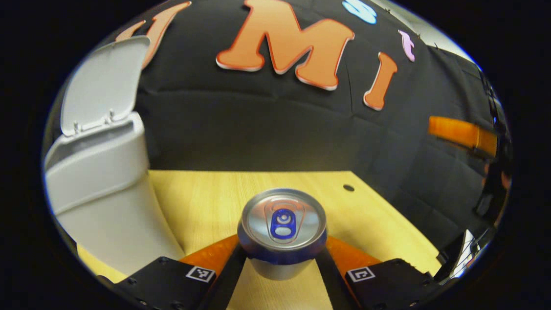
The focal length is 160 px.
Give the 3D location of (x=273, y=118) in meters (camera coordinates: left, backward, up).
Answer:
(0.008, -0.468, 0.127)

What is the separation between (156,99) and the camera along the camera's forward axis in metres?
0.312

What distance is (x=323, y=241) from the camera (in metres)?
0.089

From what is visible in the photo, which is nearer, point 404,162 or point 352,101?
point 352,101

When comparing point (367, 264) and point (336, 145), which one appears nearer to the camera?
point (367, 264)

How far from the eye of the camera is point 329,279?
0.064 m

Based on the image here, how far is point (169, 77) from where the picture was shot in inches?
11.48

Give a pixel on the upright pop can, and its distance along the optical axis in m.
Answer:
(282, 226), 0.087 m

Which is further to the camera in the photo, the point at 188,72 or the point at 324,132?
the point at 324,132

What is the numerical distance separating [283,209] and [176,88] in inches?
16.75

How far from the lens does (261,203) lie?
102mm

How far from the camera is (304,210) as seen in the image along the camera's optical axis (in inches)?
3.82

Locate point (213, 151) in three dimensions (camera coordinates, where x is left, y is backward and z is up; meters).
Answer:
(0.201, -0.481, 0.014)

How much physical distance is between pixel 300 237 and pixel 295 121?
45.3cm

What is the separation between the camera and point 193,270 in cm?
5.6

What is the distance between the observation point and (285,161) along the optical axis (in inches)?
23.49

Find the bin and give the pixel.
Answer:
[97, 192]

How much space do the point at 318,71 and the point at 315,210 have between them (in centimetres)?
44.5

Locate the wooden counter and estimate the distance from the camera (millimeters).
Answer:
(209,201), 394 millimeters

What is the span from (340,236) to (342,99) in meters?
0.488
